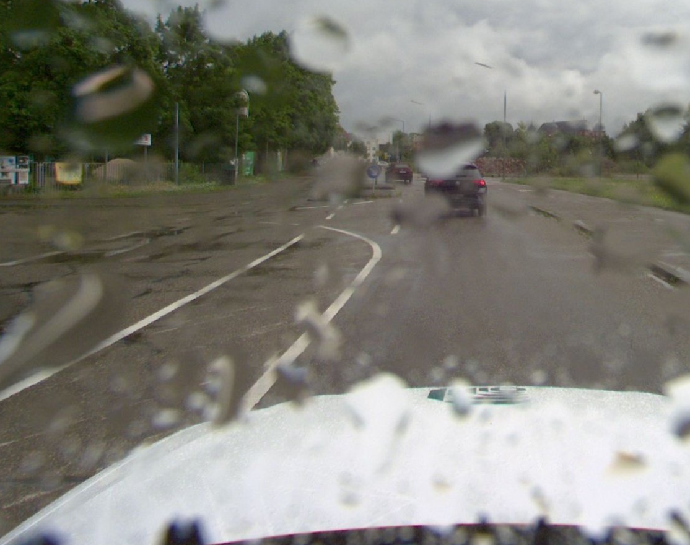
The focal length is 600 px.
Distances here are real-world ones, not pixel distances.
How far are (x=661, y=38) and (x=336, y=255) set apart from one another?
943 centimetres

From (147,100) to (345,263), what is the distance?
89.3 feet

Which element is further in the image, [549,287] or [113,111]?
[113,111]

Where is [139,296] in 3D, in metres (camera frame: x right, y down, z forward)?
(-2.38, 0.21, 8.15)

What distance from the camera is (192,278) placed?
8.97 m

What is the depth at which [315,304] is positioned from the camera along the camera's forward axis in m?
7.26

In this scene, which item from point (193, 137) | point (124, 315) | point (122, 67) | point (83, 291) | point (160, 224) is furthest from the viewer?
point (193, 137)

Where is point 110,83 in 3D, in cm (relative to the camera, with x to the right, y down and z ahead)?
(-1093, -910, 3060)

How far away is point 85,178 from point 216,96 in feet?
27.5

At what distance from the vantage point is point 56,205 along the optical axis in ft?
73.8

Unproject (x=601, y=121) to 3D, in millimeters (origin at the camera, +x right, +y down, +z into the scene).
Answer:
(20096, -11379, 43182)

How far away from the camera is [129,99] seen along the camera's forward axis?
2890 cm

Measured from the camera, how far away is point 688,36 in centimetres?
1227

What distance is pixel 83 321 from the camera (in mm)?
6899

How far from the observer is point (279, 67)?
178ft

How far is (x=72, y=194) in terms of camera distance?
25932 mm

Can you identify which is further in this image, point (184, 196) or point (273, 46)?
point (273, 46)

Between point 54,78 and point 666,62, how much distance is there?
69.1 feet

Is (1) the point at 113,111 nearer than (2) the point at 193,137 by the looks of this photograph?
Yes

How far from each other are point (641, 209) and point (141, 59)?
66.7 feet

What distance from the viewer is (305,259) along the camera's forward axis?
10.5 meters

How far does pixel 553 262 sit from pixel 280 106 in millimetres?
36225

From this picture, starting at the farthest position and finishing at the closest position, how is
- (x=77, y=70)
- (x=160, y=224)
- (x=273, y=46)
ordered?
(x=273, y=46), (x=77, y=70), (x=160, y=224)
